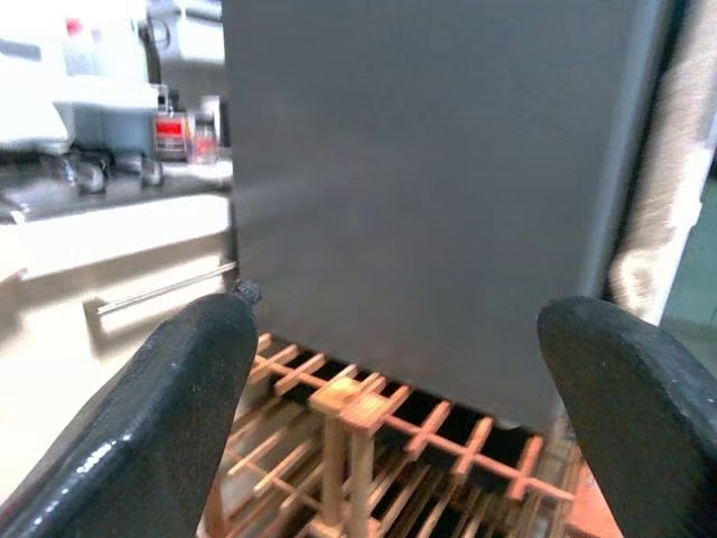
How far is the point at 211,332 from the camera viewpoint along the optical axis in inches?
3.09

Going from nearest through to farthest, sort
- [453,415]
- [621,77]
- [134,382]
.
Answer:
1. [134,382]
2. [621,77]
3. [453,415]

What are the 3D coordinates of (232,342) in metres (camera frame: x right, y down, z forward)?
(-0.024, 0.013, 0.084)

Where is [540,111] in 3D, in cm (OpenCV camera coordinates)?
(12.1, -11.1, 31.5)

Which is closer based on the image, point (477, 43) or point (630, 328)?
point (630, 328)

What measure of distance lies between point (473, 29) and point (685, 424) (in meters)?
0.317

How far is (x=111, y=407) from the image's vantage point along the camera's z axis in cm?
6.0

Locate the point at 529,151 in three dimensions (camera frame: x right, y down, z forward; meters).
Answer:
(0.117, -0.086, 0.325)

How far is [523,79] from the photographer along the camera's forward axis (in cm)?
31.2

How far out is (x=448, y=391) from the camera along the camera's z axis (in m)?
0.427

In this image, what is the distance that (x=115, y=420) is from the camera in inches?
2.29

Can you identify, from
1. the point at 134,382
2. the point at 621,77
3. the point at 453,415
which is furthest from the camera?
the point at 453,415

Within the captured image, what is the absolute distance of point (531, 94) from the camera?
313 millimetres

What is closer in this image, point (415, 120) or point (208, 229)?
point (415, 120)

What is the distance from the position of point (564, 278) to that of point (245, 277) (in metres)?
0.312

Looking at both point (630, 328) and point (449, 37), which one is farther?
point (449, 37)

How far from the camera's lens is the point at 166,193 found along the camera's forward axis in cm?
51.1

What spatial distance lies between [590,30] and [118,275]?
1.628 feet

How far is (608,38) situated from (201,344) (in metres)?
0.316

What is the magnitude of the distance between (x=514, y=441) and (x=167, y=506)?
0.401m

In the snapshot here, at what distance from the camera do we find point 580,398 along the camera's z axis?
8.8 centimetres

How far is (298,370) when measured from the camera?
1.539ft
